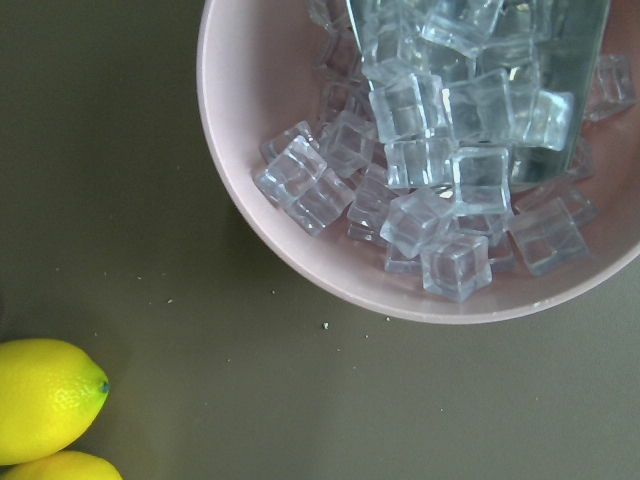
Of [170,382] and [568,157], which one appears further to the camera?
[170,382]

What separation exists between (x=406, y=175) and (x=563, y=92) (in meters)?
0.071

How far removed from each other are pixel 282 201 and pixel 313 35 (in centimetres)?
10.2

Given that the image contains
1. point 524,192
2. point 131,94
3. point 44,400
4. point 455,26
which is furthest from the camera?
point 131,94

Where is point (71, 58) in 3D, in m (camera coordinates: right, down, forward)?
(-0.161, -0.116, 0.297)

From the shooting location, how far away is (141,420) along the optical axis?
30.5cm

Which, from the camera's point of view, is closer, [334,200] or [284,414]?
[334,200]

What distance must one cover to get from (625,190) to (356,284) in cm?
12.8

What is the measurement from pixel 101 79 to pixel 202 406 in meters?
0.221

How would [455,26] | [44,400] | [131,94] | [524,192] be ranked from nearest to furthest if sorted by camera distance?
[455,26], [524,192], [44,400], [131,94]

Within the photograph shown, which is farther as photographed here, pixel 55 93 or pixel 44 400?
pixel 55 93

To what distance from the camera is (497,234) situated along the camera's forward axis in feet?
0.683

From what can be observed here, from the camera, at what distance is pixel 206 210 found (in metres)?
0.294

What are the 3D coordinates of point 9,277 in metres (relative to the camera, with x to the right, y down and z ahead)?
(-0.209, 0.026, 0.309)

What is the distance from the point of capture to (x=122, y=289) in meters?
0.302

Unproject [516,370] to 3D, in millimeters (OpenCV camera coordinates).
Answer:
(119, 80, 281)

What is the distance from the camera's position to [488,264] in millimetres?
208

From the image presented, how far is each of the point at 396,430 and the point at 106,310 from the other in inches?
7.97

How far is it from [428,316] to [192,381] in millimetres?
183

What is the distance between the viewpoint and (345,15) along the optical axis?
9.30 inches

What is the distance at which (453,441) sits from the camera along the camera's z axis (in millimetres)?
287

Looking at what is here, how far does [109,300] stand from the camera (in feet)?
0.994

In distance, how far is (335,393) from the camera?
29.2 cm
